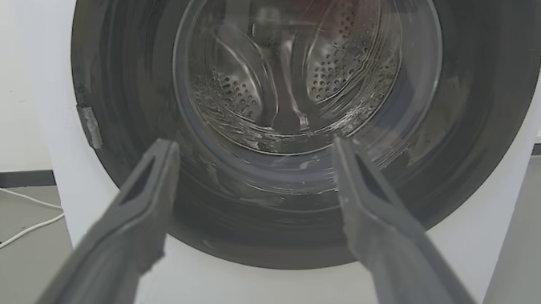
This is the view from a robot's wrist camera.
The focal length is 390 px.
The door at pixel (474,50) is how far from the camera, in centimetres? It's roughly 42.0 cm from the lens.
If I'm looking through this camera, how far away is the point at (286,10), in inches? Around 17.5 in.
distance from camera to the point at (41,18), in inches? 15.1 in, roughly.
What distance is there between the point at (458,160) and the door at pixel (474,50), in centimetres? Straight line: 13.2 cm.
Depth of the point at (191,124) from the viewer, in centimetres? I'd say 47.7 cm.
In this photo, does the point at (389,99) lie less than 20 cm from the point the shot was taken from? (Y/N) N.
